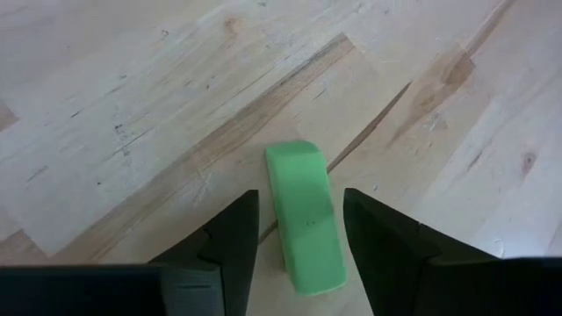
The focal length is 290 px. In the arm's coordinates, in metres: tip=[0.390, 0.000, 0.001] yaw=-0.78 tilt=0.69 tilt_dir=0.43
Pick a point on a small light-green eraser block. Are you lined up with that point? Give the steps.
Small light-green eraser block: at (306, 219)
Where the gripper would land if lowered straight down: (306, 203)
Error right in the image ~ -0.003 m
Error up in the image ~ -0.006 m
Image right, in the arm's axes = (cos(yaw), sin(yaw)) = (cos(-0.78), sin(-0.78)) = (0.711, -0.703)
Image up, in the arm's axes = (-sin(yaw), cos(yaw)) = (0.703, 0.711)
Move = error right * image right + error up * image up = -0.003 * (0.711, -0.703) + (-0.006) * (0.703, 0.711) = (-0.006, -0.002) m
New position = tip + move = (0.390, 0.000) + (-0.006, -0.002) = (0.384, -0.002) m
Distance to move = sqrt((-0.006)**2 + (-0.002)**2) = 0.006 m
Lined up (within 0.02 m)? 0.006 < 0.02, so yes
